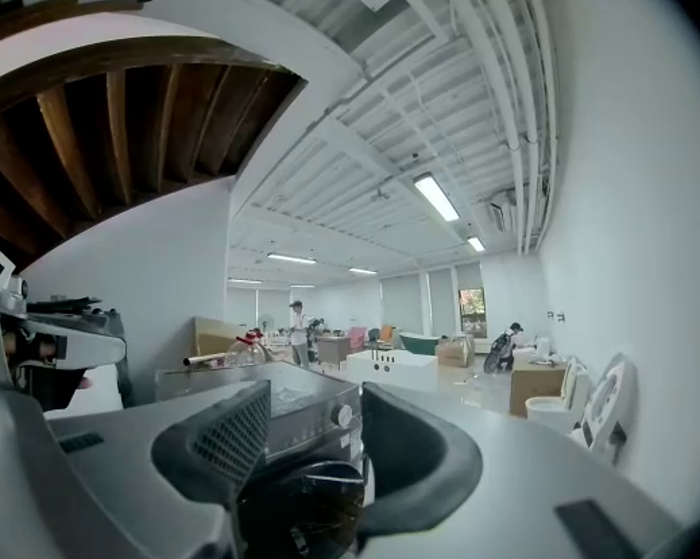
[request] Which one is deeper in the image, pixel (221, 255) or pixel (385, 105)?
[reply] Pixel (221, 255).
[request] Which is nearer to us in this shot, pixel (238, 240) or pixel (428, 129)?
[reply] Pixel (428, 129).
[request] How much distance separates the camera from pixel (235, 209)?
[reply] Approximately 2.08 m.
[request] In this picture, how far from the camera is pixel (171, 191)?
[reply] Approximately 1.20 m.
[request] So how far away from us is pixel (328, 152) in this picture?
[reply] Approximately 1.77 m.
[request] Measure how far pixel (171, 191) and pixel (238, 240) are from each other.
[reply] Approximately 2.44 m.
